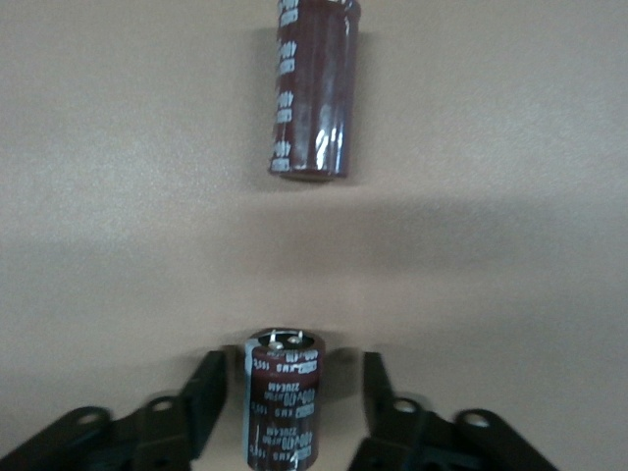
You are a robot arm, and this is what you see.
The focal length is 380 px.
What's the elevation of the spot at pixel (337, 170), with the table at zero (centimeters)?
2.5cm
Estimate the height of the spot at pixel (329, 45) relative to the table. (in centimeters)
2.7cm
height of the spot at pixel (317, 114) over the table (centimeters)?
2.7cm
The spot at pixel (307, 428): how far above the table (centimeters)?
2.7cm
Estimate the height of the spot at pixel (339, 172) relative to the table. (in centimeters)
2.4cm
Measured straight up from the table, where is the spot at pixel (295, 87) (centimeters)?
2.8cm
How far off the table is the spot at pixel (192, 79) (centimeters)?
0.0cm
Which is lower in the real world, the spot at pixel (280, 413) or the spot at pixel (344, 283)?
The spot at pixel (344, 283)
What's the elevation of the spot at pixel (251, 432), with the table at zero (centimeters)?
2.6cm
